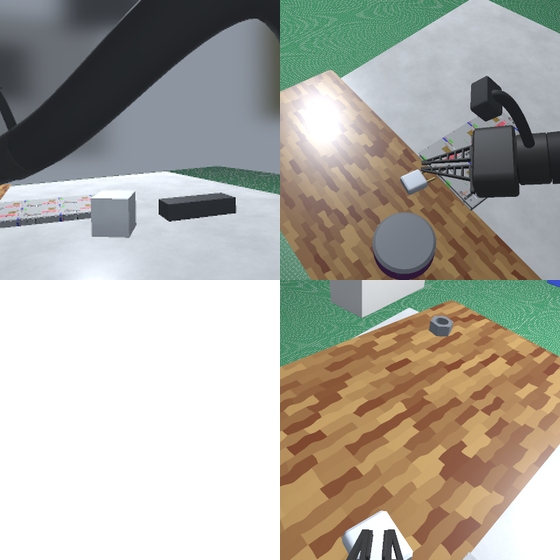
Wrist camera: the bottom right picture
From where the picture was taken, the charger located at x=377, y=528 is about 180 mm away.
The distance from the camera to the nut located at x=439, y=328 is 361 mm.
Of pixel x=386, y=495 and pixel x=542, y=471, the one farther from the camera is pixel x=542, y=471.
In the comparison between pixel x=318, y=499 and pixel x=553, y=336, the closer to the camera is pixel x=318, y=499.
